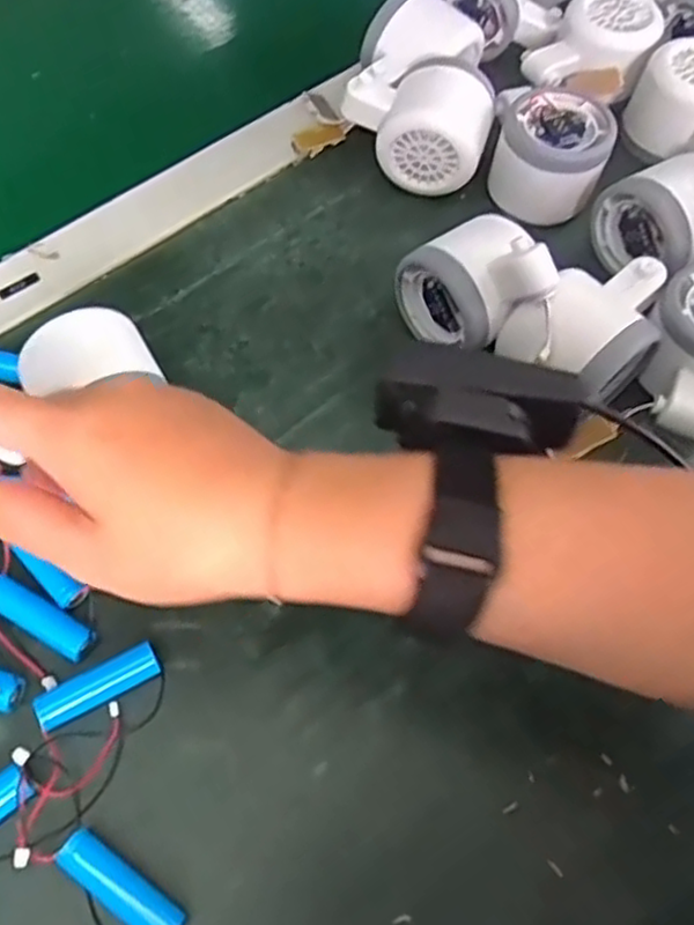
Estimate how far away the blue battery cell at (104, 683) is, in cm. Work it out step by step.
Endpoints: (36, 719), (157, 656)
True size ≈ 5.6 cm
Size in the image = √((157 - 36)² + (719 - 656)²) = 136 px
Focal length ≈ 780 px
Depth = focal length · true size / size in the image = 780 · 5.6 / 136 = 32.1 cm
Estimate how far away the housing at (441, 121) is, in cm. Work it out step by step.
Endpoints: (437, 61), (437, 197)
True size ≈ 7.8 cm
Size in the image = 197 - 61 = 136 px
Depth = focal length · true size / size in the image = 780 · 7.8 / 136 = 44.7 cm
